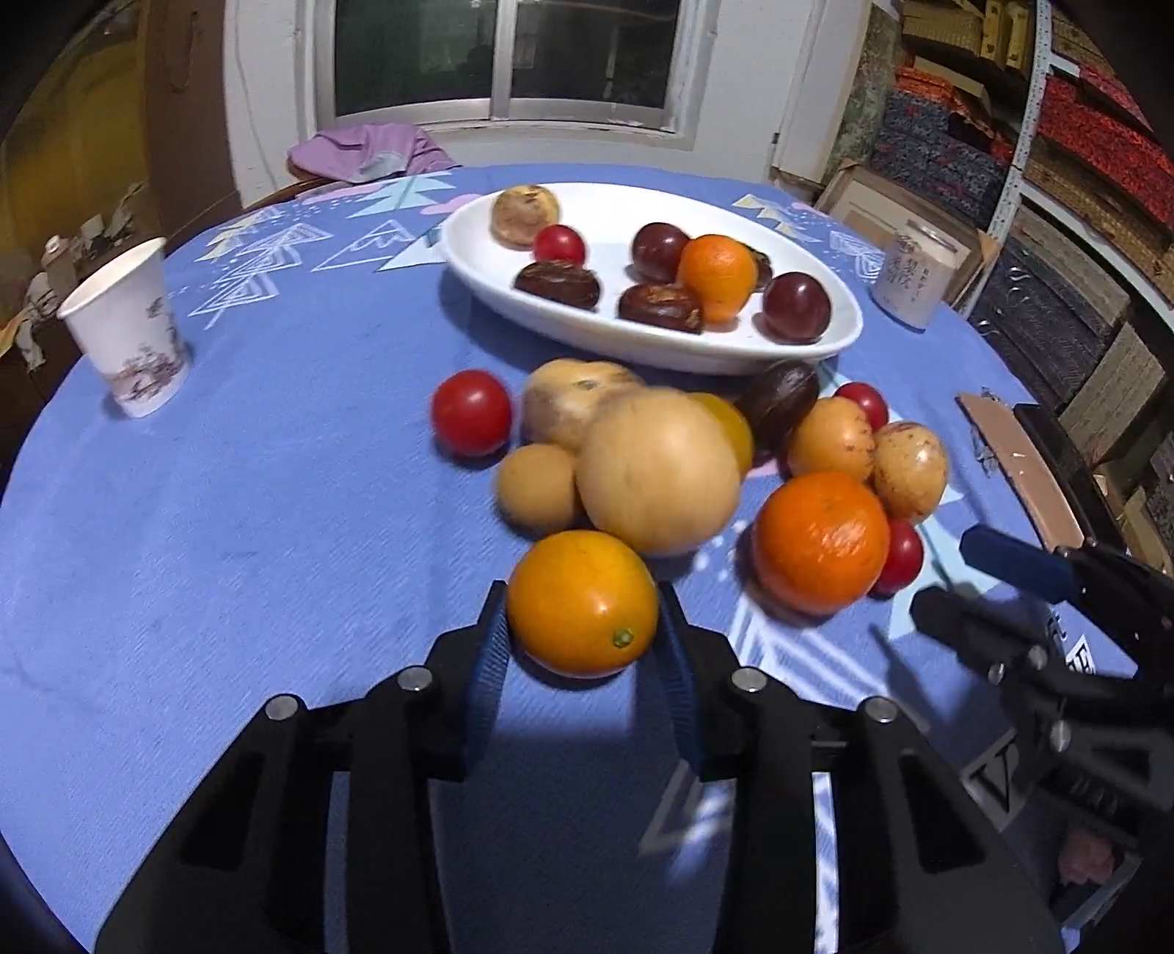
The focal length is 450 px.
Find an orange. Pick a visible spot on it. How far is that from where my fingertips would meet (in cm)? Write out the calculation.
Where the fingertips would meet: at (579, 601), depth ≈ 13.1 cm
Orange: at (580, 597), depth ≈ 9.6 cm
Forward = object depth - fingertip depth = 9.6 - 13.1 = -3.5 cm
Right of the fingertips ≈ 0.0 cm
Down from the fingertips ≈ -1.0 cm
Distance = √(forward² + right² + down²) = √((-3.5)² + 0.0² + (-1.0)²) = 3.6 cm
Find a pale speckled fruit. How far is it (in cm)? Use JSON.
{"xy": [910, 472], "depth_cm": 13.6}
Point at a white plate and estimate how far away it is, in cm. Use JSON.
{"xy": [609, 216], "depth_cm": 30.9}
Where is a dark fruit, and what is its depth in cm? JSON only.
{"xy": [797, 306], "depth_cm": 20.4}
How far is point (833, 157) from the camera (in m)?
1.06
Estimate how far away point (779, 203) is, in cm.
47.2
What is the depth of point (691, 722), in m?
0.07
